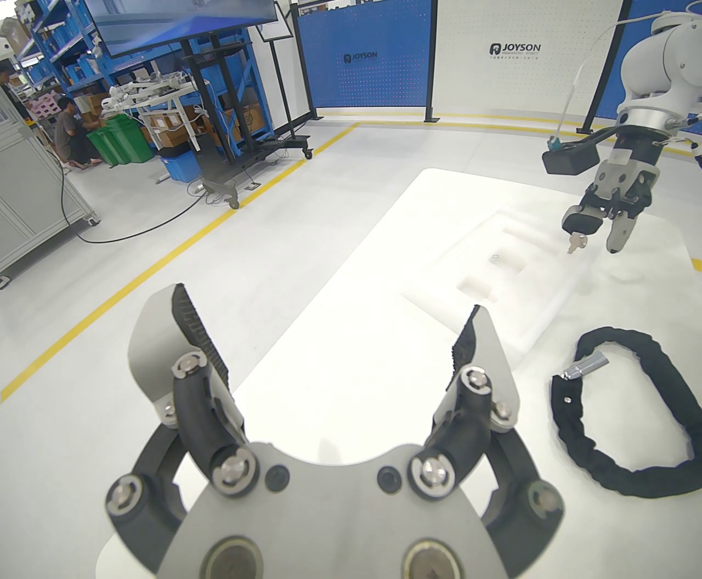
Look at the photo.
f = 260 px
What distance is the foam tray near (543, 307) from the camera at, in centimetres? 35.6 centimetres
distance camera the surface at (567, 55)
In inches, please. 75.8 inches
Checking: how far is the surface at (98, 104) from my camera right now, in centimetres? 354.2 centimetres
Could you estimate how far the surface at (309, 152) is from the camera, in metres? 2.526 metres
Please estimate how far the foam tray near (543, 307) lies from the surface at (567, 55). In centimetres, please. 303.4 centimetres
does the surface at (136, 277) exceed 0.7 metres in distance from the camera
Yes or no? yes
